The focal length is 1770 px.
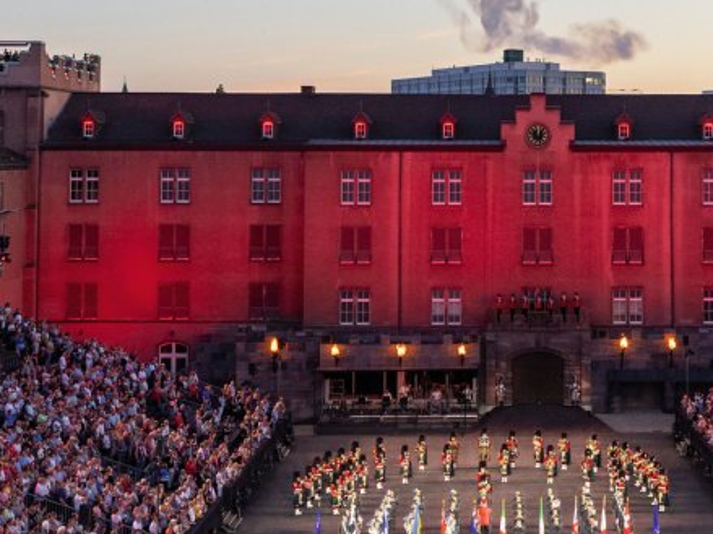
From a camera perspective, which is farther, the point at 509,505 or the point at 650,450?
the point at 650,450

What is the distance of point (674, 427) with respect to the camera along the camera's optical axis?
235 ft

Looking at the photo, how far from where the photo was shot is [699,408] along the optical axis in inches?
2691

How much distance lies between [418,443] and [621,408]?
11775 millimetres

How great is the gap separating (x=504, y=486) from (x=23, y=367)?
17.3 metres

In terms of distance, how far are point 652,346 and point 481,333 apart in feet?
25.2

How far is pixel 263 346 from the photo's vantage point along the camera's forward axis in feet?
260

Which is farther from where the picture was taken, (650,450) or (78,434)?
(650,450)

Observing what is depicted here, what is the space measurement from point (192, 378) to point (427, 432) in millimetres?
10402

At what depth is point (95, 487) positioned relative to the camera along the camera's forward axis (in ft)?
165

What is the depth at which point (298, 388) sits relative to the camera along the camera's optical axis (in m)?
79.1

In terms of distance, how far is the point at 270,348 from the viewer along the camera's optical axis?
78.9 metres

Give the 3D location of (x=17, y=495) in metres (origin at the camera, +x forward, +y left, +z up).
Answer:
(47.50, 8.81, -5.99)

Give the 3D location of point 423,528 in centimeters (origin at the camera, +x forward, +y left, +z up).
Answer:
(5477, -206, -807)

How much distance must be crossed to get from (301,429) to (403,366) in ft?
18.0

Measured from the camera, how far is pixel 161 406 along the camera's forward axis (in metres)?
66.8

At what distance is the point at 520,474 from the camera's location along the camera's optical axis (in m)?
64.2

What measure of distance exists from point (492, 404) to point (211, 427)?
17.9m

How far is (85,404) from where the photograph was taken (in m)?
60.9

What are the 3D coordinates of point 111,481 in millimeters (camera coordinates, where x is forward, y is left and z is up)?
(52753, 7105, -6262)
